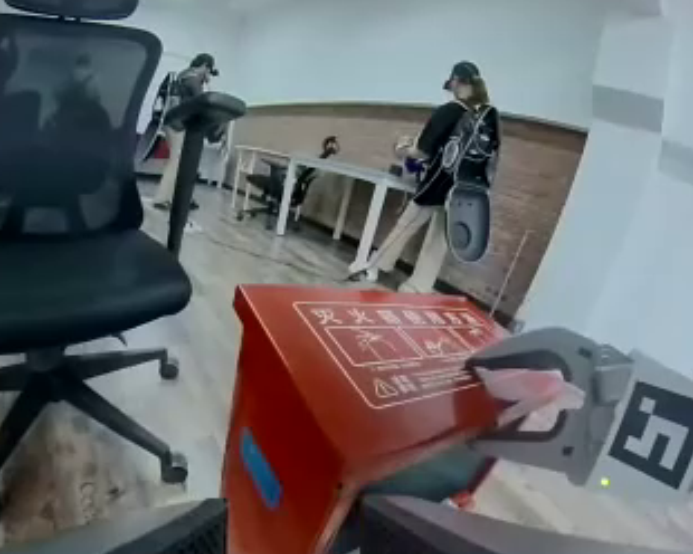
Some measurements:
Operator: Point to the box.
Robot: (354, 356)
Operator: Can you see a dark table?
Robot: no
